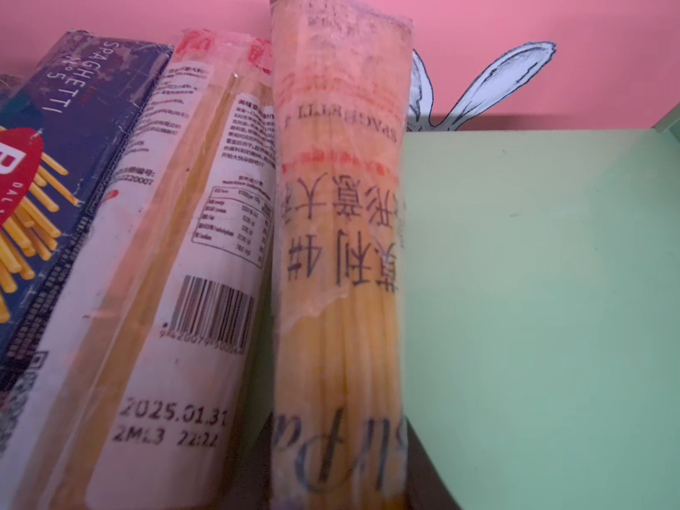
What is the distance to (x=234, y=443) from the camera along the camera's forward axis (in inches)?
3.86

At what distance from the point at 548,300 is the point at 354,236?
0.119 m

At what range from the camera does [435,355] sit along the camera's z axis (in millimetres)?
128

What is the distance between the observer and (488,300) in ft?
0.458

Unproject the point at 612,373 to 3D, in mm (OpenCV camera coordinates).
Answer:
(117, 48, 126)

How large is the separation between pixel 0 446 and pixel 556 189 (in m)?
0.246

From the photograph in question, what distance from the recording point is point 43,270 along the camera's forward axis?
0.364ft

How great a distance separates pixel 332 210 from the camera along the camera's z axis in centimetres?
7.7

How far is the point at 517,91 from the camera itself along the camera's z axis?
0.930 feet

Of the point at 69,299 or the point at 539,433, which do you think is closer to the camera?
the point at 69,299

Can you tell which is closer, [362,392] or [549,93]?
[362,392]

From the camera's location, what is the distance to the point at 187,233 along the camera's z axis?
10.6cm

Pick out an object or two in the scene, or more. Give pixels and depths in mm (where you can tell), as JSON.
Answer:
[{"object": "blue Barilla box", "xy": [25, 199], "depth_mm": 118}, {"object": "clear spaghetti bag", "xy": [338, 264]}, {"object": "red-ended bag", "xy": [183, 264], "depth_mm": 99}]

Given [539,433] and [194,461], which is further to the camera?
[539,433]

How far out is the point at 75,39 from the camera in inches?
6.71

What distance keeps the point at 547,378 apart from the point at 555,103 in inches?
11.48

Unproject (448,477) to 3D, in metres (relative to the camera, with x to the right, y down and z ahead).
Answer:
(0.040, 0.078, 0.110)

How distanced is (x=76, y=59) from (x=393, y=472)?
0.791 ft
